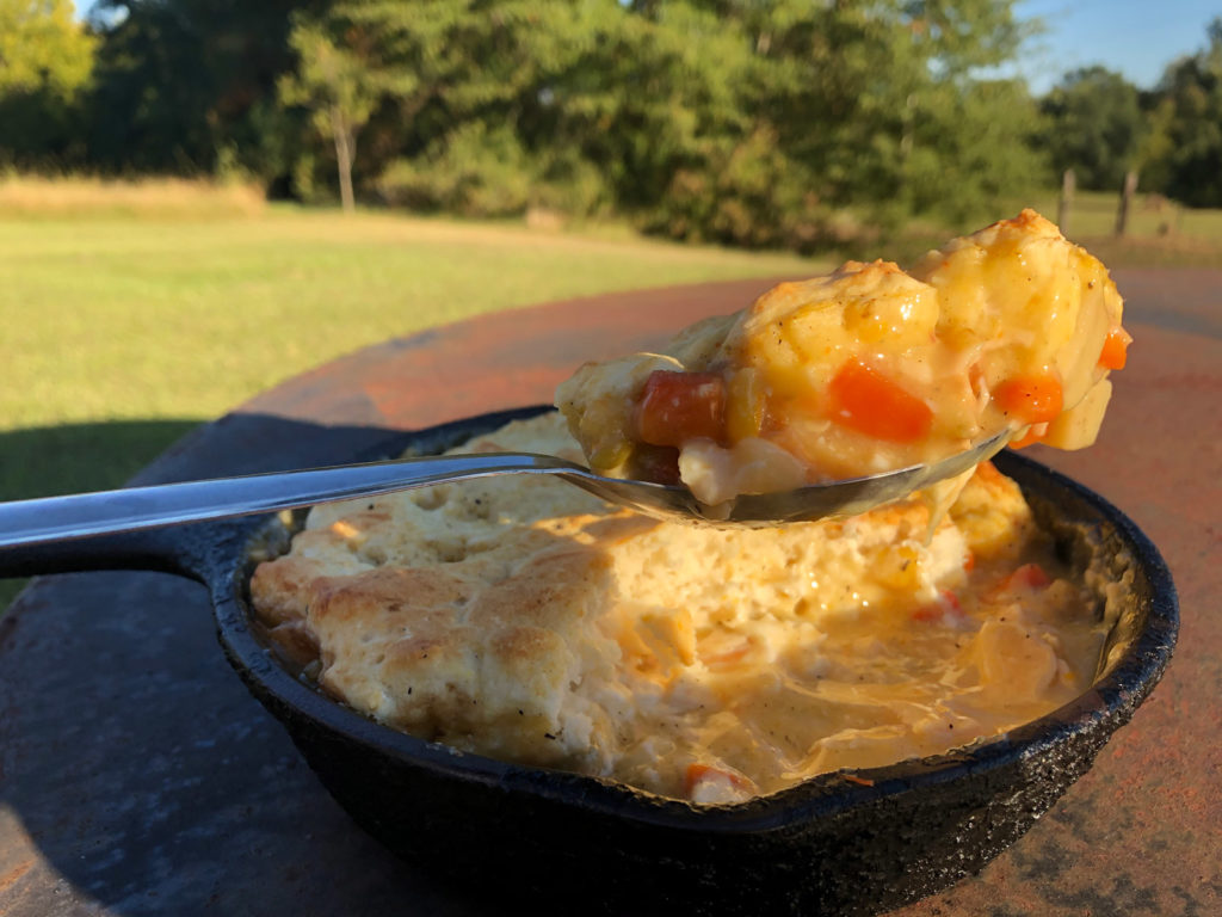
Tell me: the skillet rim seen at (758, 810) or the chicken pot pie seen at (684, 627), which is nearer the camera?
Between the skillet rim seen at (758, 810) and the chicken pot pie seen at (684, 627), the one closer to the camera is the skillet rim.

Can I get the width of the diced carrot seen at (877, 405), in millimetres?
The true width of the diced carrot seen at (877, 405) is 10 millimeters.

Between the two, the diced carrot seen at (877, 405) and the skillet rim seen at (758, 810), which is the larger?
The larger object between the diced carrot seen at (877, 405) and the skillet rim seen at (758, 810) turns out to be the skillet rim.

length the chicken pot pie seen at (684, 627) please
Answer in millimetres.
The span of the chicken pot pie seen at (684, 627) along its longest direction is 151 millimeters.

